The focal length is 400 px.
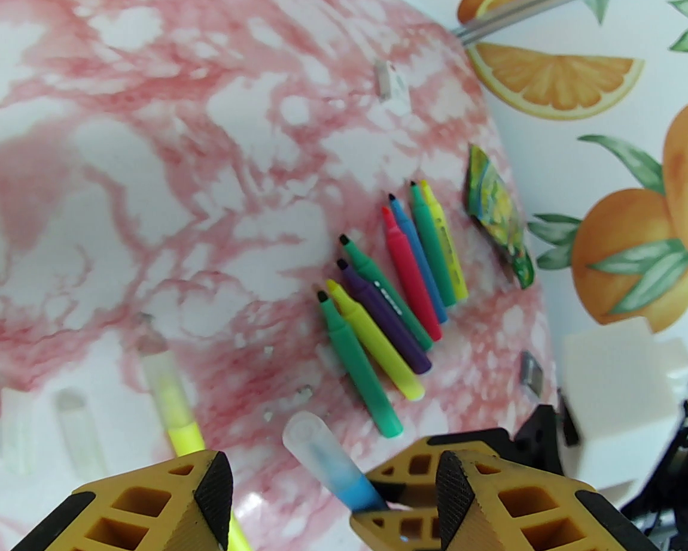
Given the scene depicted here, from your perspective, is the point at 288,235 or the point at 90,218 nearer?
the point at 90,218

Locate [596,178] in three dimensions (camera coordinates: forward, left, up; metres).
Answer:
(0.589, -0.443, 0.168)

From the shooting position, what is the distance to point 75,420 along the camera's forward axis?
0.454ft

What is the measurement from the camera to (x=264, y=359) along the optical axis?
0.724 feet

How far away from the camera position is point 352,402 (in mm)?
264

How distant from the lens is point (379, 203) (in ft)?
1.072

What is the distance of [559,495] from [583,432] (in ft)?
0.095

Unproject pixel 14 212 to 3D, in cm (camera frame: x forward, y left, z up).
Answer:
(13.2, 14.7, 2.8)

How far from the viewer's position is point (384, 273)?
0.313 m

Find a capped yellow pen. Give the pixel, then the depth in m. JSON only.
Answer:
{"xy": [175, 405], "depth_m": 0.167}

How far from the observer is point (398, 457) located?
0.555ft

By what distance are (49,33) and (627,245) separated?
2.600 feet

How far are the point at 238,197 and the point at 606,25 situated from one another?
0.716m

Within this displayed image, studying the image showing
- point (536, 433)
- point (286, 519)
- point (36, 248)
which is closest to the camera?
point (36, 248)

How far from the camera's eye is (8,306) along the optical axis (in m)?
0.125

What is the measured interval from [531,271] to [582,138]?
0.962 feet

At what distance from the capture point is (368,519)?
14.8 cm

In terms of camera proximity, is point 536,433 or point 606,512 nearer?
point 606,512
